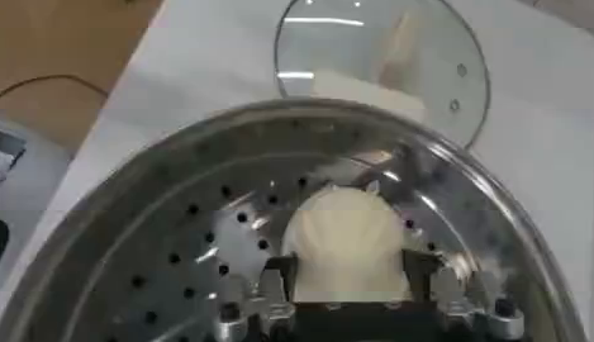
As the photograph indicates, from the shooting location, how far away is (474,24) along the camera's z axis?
56.5 centimetres

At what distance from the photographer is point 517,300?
0.854ft

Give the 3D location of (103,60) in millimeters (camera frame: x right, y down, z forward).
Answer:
(-586, -337, 1326)

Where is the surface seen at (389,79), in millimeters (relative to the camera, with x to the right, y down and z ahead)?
(112, -111, 497)

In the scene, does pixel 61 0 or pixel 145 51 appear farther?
pixel 61 0

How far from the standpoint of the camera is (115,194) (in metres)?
0.214

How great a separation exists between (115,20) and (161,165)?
1.338 metres

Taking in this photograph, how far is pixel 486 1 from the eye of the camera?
23.03 inches

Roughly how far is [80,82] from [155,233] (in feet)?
3.908

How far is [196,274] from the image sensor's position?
272mm

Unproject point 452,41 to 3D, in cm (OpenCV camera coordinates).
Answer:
(20.8, -17.3, 54.0)

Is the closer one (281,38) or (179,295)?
(179,295)

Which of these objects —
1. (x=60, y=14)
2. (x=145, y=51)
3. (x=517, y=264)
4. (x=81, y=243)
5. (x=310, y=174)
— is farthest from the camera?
(x=60, y=14)

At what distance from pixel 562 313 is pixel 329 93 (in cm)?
19.4

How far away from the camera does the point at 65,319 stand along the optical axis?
242mm

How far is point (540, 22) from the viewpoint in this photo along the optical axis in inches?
23.09

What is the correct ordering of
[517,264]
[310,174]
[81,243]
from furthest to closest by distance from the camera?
[310,174]
[517,264]
[81,243]

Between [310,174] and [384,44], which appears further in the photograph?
[384,44]

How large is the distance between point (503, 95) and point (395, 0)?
0.637ft

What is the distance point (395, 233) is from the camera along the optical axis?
0.661 ft

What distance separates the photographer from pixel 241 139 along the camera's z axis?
10.64 inches

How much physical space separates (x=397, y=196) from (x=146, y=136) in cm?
28.0

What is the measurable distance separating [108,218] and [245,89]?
286 millimetres
